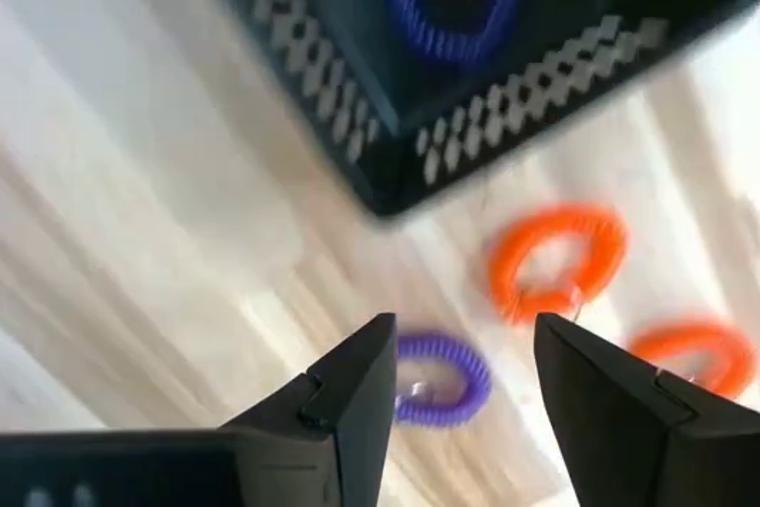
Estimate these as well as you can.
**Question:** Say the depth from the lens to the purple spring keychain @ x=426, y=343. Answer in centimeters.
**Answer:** I'd say 19.6 cm.

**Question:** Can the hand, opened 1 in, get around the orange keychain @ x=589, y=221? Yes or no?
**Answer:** No.

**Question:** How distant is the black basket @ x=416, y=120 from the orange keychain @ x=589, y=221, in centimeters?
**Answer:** ~7.7 cm

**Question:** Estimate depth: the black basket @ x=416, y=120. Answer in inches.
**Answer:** Roughly 6.4 in.

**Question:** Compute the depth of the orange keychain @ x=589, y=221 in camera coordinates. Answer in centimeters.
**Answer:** Estimated at 18.0 cm.

